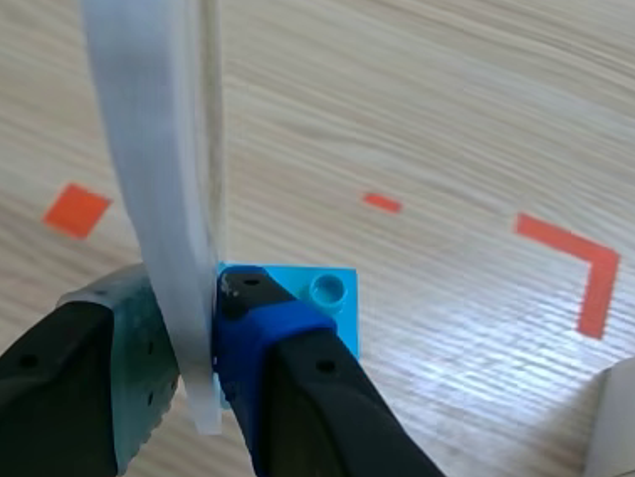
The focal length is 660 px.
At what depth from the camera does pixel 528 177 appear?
0.286m

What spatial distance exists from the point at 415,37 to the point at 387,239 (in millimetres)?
105

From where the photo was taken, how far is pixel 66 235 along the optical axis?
0.792 ft

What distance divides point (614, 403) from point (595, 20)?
19.0 cm

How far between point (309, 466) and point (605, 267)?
0.737ft

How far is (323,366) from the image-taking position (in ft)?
0.300

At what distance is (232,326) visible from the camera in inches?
4.22

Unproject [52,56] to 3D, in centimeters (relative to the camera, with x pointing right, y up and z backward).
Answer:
(-11.3, 7.8, -27.5)

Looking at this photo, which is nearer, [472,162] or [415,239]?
[415,239]

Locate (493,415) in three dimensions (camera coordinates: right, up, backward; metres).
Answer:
(0.062, -0.064, -0.238)

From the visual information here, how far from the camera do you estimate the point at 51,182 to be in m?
0.250

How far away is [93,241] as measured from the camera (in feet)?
0.794

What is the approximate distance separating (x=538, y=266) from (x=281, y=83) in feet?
0.429

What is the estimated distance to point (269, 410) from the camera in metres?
0.100

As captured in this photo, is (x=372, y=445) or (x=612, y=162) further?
(x=612, y=162)

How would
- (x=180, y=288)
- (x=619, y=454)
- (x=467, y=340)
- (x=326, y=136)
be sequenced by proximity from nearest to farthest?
(x=180, y=288) → (x=619, y=454) → (x=467, y=340) → (x=326, y=136)

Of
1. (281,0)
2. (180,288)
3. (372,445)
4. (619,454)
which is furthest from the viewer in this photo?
(281,0)

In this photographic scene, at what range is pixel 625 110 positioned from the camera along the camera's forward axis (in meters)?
0.310

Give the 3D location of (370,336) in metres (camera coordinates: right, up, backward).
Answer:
(0.019, -0.036, -0.244)

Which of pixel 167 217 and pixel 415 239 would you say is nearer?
pixel 167 217

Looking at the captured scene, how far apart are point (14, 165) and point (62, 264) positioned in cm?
4.8

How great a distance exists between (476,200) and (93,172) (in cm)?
15.5

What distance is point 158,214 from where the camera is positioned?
0.078 metres
